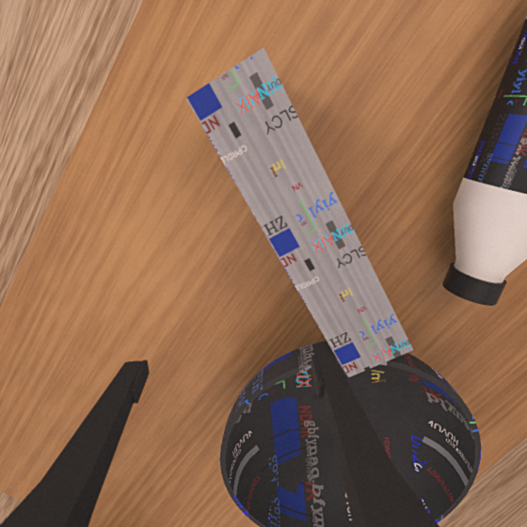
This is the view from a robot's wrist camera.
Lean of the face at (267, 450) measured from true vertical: 52 deg
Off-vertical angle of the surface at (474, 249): 35 deg
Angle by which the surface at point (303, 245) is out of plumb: 90 deg
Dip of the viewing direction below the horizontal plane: 69 deg
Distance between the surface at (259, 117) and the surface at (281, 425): 0.23m
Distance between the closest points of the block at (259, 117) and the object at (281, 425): 0.01m
